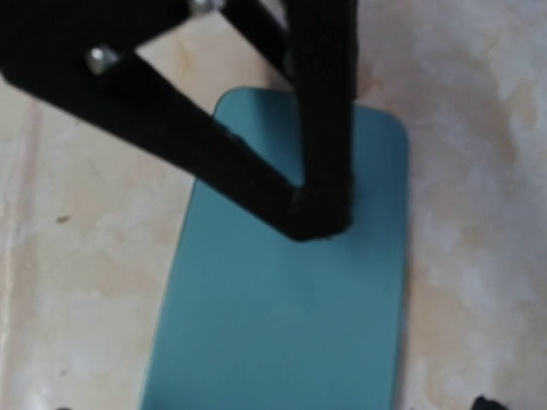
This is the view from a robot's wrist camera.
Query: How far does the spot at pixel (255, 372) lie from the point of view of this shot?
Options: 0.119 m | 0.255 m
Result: 0.119 m
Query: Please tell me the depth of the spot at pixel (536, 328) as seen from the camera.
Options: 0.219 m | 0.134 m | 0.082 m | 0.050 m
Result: 0.134 m
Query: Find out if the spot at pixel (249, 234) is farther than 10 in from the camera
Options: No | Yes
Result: No
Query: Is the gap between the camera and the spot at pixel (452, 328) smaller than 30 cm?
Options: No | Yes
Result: Yes
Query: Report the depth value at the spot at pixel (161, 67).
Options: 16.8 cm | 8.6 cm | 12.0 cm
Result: 16.8 cm
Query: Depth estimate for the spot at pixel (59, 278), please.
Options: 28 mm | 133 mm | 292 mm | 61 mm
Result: 133 mm
